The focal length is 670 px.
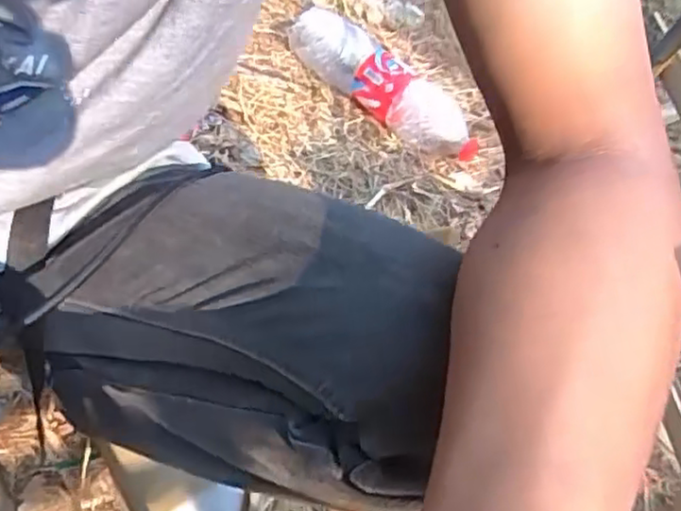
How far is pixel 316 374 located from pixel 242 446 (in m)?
0.083

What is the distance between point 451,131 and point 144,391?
614 millimetres

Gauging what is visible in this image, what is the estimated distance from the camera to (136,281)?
392mm

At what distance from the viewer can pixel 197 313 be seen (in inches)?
14.06

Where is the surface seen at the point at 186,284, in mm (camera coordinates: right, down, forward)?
(-85, 16, 371)

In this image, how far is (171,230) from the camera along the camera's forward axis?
1.311ft

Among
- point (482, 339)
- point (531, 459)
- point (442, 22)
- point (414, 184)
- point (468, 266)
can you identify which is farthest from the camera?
point (442, 22)

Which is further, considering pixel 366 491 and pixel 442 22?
pixel 442 22

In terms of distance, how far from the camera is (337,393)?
0.287 m

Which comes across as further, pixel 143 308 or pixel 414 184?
pixel 414 184

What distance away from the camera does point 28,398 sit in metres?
0.592

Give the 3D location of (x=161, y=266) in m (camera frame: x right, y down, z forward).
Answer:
(-0.103, 0.007, 0.387)

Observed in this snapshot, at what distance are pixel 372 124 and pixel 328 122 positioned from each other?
0.063 metres

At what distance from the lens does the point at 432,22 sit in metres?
1.204

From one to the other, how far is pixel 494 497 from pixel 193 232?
0.272 m

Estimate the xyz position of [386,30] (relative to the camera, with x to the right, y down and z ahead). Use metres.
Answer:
(0.078, -0.380, 1.137)

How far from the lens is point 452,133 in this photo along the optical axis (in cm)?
91.2

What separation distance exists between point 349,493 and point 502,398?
0.129 metres

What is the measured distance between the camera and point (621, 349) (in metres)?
0.189

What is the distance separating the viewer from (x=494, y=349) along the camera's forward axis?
0.205 meters

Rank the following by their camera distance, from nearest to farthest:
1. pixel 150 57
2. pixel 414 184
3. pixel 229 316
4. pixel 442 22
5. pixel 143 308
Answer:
pixel 150 57 → pixel 229 316 → pixel 143 308 → pixel 414 184 → pixel 442 22

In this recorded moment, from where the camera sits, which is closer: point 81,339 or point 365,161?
point 81,339
